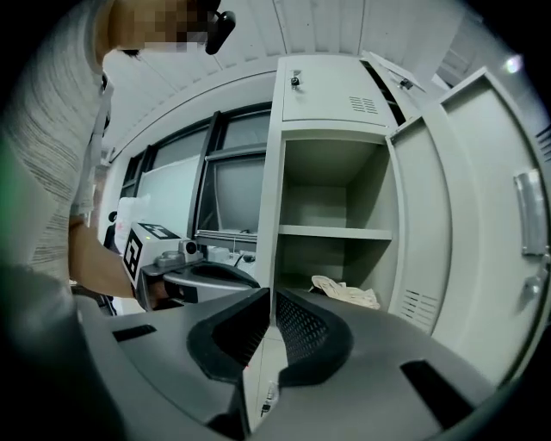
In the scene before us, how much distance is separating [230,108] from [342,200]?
160.1cm

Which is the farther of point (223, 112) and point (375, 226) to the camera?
point (223, 112)

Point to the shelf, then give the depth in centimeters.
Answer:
[331, 230], 26.5 centimeters

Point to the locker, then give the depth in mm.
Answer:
(331, 171), 441 mm

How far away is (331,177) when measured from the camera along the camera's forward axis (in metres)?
0.49

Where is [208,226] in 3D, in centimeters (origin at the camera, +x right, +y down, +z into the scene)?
(-66.2, 3.8, 122.2)

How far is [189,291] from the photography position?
11.1 cm

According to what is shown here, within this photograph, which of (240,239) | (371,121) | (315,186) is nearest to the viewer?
(371,121)

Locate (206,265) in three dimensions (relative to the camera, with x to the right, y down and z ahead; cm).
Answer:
(-10.2, 6.3, 17.5)

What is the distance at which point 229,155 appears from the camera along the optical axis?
1080 millimetres

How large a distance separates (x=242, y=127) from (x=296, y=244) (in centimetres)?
141.1

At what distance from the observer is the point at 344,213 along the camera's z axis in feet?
1.91

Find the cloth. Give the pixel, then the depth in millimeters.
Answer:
(344,291), 264 millimeters

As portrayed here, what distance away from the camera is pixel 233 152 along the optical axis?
41.81 inches

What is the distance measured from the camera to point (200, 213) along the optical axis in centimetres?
112.4

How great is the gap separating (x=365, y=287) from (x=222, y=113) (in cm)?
198.1

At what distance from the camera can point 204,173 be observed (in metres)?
1.15

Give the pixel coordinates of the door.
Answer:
(482, 232)

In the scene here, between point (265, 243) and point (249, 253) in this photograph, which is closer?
point (265, 243)

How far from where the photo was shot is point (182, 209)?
1.27 meters

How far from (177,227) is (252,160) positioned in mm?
1096
